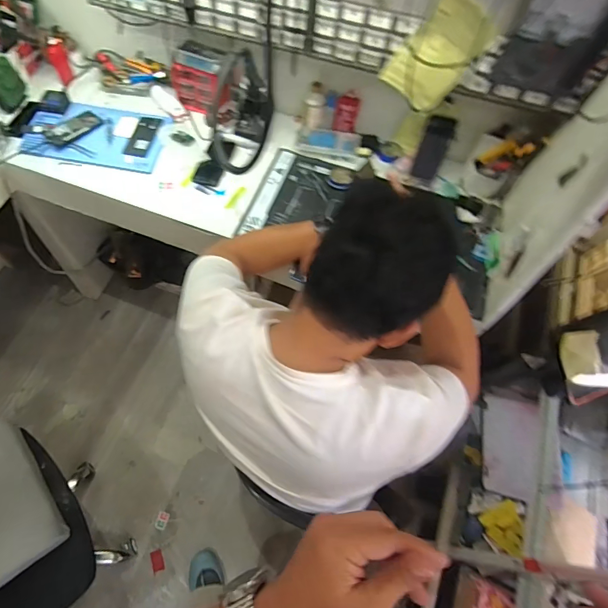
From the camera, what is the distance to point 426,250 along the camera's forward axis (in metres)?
0.521

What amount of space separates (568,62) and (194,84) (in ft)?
2.851

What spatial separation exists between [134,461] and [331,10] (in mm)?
1428

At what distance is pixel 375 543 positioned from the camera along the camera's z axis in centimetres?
29.6

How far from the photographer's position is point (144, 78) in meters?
1.175

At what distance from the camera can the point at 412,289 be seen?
0.522 meters

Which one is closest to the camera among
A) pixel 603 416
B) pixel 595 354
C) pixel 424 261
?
pixel 424 261

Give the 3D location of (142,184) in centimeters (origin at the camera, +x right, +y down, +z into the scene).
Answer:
(-42.5, -30.6, 99.2)

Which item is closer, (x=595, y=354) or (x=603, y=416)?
(x=595, y=354)

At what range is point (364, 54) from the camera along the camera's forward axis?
3.064 feet

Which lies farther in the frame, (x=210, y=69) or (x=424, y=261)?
(x=210, y=69)

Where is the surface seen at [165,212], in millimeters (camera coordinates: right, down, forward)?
(-349, -222, 946)

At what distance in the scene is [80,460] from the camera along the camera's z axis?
51.71 inches

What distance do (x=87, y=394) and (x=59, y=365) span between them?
185mm

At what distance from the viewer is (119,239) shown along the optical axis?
1.510 m

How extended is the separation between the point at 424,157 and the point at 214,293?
32.11 inches

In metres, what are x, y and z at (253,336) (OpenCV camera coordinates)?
(-0.077, 0.050, 0.563)

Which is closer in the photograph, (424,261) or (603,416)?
(424,261)

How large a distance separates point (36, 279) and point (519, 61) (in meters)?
1.896

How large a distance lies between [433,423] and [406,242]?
277mm

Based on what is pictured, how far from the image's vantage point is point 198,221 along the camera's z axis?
3.143 ft

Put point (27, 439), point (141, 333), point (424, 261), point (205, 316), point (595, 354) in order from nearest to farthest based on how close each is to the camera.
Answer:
point (424, 261) → point (205, 316) → point (27, 439) → point (595, 354) → point (141, 333)

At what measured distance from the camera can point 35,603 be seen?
28.08 inches
